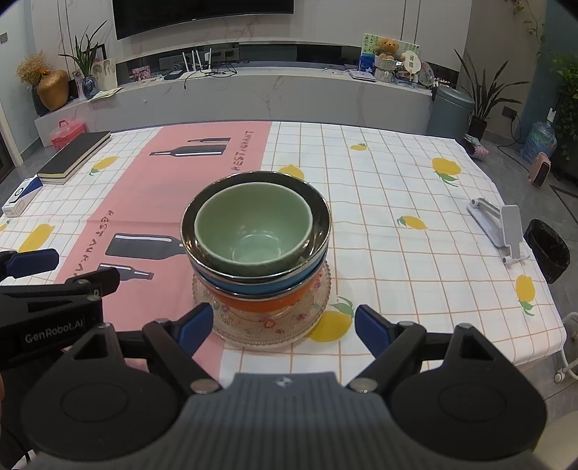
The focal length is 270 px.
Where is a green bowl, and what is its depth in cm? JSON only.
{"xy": [253, 228], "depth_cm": 26.8}
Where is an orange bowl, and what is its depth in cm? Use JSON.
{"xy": [260, 306], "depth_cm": 22.5}
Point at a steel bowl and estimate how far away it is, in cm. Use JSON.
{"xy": [317, 213], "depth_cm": 23.4}
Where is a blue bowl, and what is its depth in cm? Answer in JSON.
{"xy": [253, 287], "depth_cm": 20.2}
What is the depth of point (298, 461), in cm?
3.5
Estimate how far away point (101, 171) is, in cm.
50.8
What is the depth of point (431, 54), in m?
1.328
